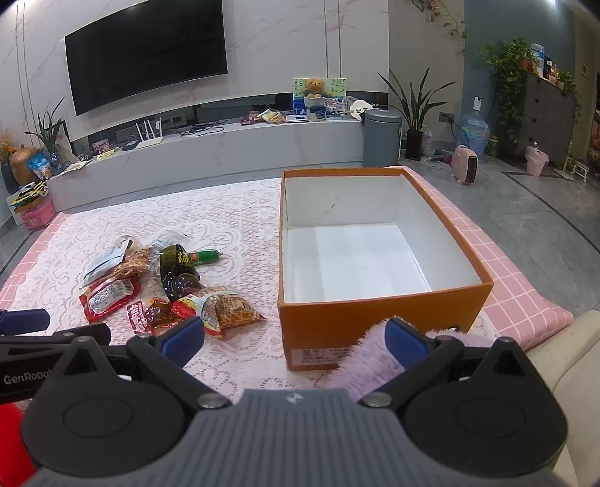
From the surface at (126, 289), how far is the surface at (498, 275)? Estimated: 616 millimetres.
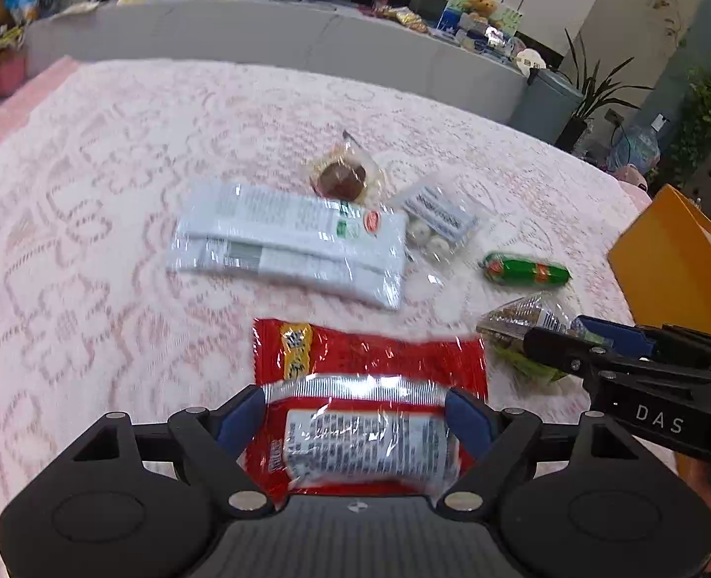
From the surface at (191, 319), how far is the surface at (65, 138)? Estimated: 249 millimetres.
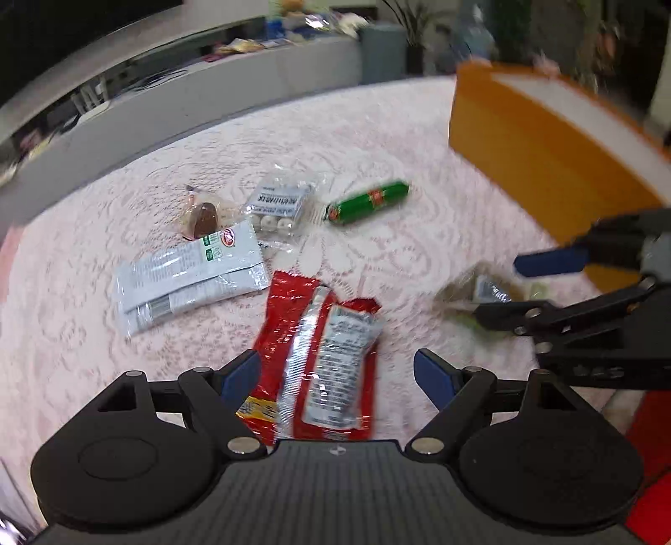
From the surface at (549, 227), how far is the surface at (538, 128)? Estimated: 98 millimetres.
